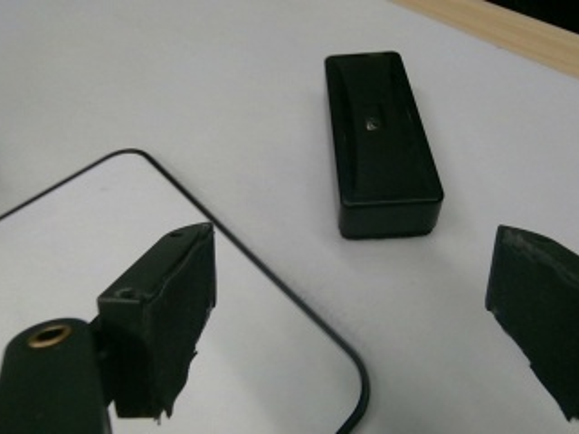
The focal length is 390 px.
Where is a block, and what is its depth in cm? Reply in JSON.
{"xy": [382, 143], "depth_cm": 20.4}
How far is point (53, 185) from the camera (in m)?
0.232
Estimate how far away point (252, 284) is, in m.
0.187
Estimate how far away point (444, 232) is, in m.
0.204
